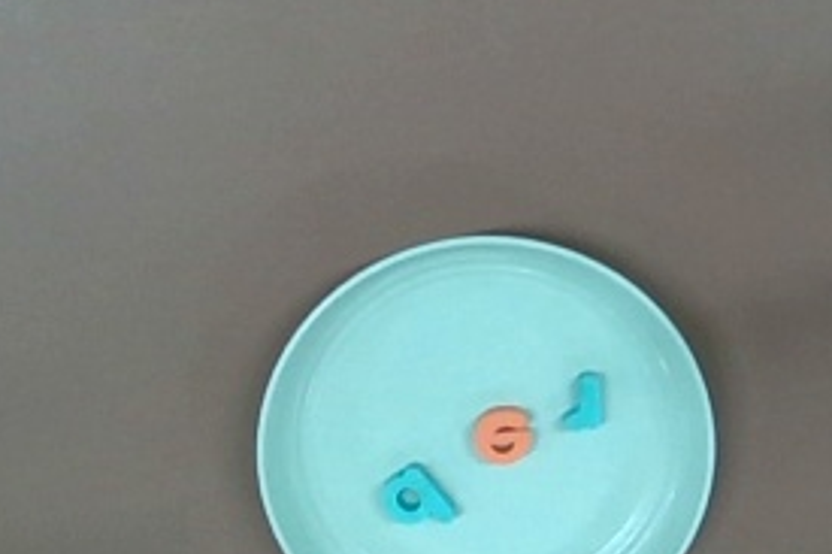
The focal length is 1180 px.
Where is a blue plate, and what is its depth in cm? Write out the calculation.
Pixel: (485, 419)
Edge pixels: (258, 449), (712, 449)
Size in pixels = 712 - 258 = 454 px
Real size: about 19.8 cm
Depth = focal length * real size / size in pixels = 1180 * 19.8 / 454 = 51.5 cm
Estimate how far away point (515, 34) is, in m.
0.486
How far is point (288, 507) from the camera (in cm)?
51.7
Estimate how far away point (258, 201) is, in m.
0.500
